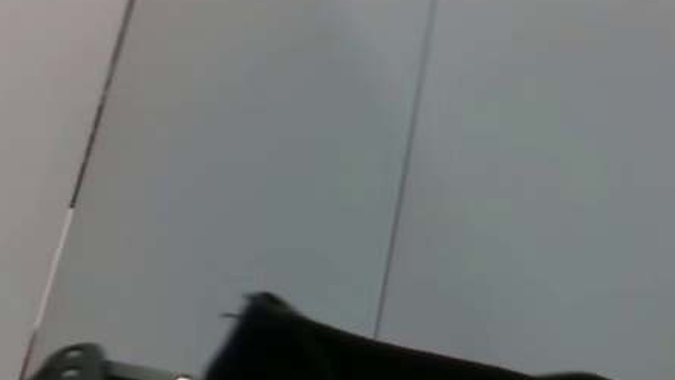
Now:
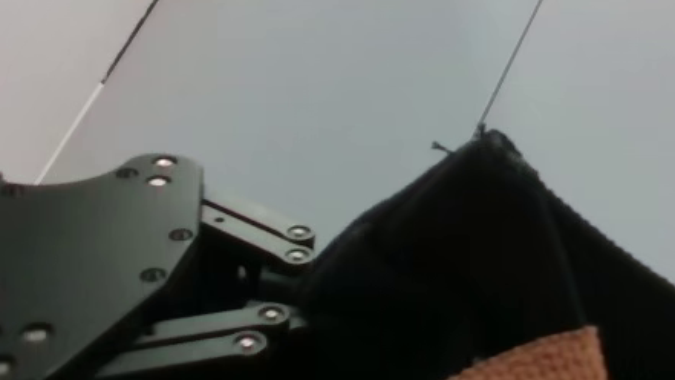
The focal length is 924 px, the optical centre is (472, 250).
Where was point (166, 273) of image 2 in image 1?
out of view
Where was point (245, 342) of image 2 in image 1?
out of view
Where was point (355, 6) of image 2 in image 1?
[258, 95]
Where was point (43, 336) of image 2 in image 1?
out of view
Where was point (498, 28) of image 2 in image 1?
[386, 80]
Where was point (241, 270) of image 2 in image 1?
out of view
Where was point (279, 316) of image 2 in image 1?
out of view
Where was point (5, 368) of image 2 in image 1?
out of view
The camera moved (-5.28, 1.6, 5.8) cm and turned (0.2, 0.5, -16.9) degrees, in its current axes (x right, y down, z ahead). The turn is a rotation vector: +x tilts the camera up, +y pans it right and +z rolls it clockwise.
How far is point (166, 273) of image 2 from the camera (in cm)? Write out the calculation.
In image 1: out of view, so can't triangulate
Depth ≈ 17.5 cm
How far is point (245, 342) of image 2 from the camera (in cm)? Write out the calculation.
In image 1: out of view, so can't triangulate
Depth ≈ 16.6 cm
